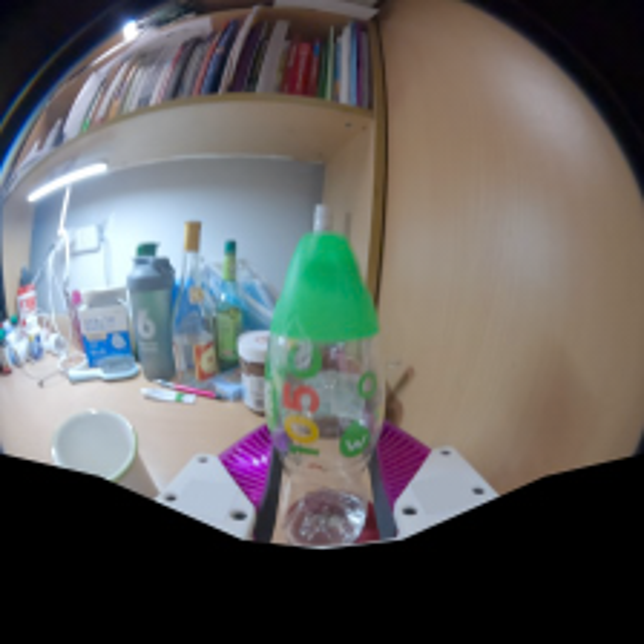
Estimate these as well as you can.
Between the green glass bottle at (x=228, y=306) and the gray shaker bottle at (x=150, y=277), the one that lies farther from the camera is the green glass bottle.
